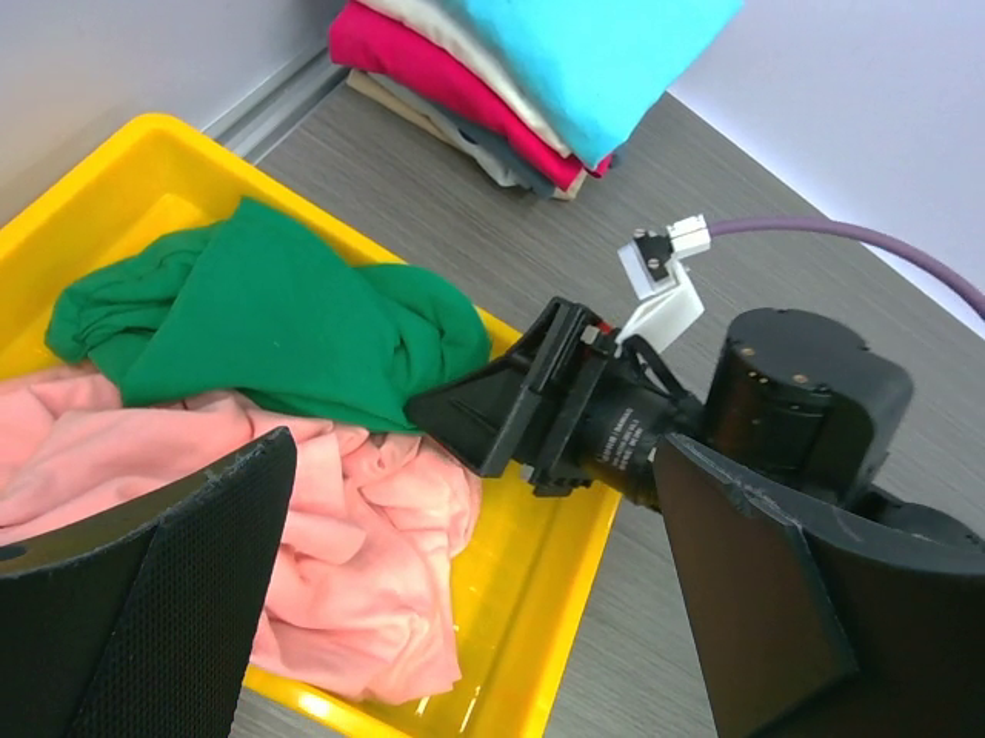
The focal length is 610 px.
If the image were rotated by four quarter turns, would the green cloth seen at (x=240, y=303) sit on the left or right? Answer: Left
Which side edge of the image, left or right, would the green cloth seen at (x=240, y=303) reach if pushed sideways along the longest route out? Answer: Right
